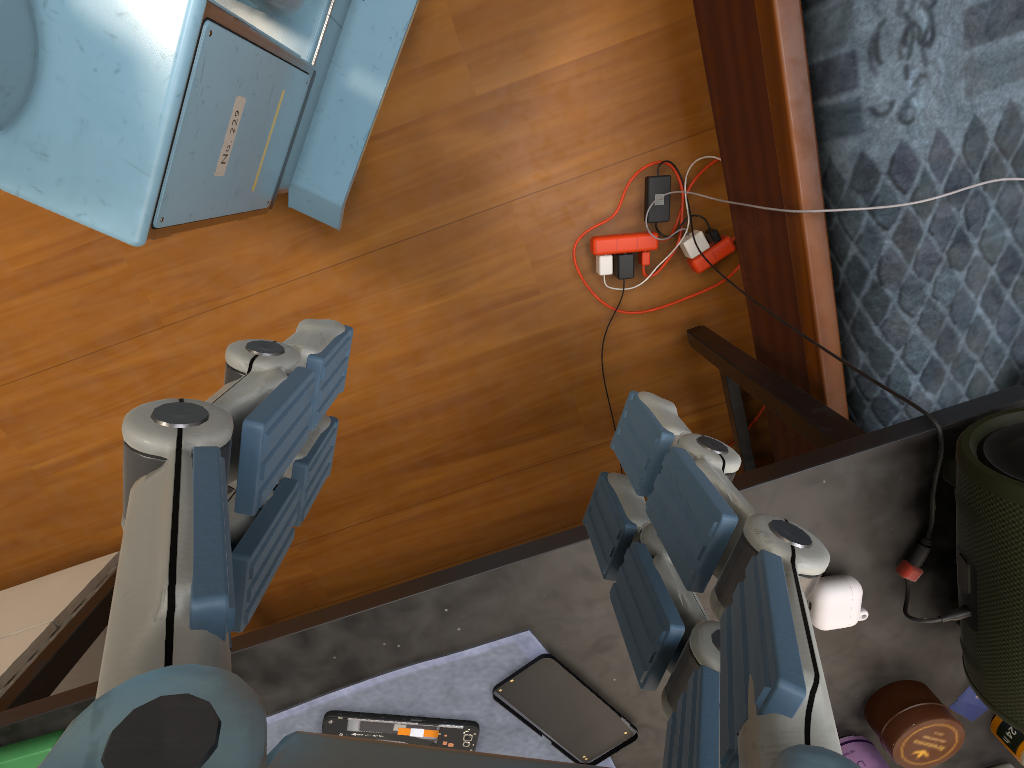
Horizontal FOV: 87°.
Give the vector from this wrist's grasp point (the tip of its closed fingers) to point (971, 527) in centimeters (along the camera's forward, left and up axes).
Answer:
(26.8, -36.1, -9.0)

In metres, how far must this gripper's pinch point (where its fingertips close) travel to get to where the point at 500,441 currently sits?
1.125

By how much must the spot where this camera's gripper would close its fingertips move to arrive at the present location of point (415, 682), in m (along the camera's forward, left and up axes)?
(0.363, 0.082, -0.261)

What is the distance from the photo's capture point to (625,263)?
1.097 meters

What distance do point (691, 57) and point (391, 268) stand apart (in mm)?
695

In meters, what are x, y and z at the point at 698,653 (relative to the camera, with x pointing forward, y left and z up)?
(0.108, -0.037, -0.054)

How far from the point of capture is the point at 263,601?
1.387 m

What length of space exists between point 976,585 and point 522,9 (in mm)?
1041

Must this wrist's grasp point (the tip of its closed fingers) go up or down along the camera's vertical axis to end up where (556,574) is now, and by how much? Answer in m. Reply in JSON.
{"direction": "down", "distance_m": 0.148}

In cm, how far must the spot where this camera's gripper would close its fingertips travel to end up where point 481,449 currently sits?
113.3

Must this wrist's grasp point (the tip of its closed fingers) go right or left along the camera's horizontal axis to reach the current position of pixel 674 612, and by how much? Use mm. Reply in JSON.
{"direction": "right", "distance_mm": 44}

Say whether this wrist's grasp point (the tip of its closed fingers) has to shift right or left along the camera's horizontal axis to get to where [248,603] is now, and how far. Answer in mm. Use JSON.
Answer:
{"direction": "left", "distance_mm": 42}

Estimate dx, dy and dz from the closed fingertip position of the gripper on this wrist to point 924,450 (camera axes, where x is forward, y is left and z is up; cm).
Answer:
(30.9, -35.6, -3.6)

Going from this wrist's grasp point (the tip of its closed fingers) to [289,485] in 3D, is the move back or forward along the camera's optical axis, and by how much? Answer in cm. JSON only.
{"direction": "back", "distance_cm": 2.5}

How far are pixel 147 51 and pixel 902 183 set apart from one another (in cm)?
79.3

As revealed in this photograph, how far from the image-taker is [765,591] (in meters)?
0.084

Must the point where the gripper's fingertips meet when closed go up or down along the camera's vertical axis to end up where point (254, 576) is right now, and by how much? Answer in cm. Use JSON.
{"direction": "down", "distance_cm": 1.8}

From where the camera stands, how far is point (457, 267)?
3.663 ft

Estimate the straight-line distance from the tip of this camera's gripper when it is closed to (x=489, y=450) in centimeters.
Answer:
113.5

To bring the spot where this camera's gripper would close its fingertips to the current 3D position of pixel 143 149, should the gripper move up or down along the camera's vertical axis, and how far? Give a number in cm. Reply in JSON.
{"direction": "up", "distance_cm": 22.2}
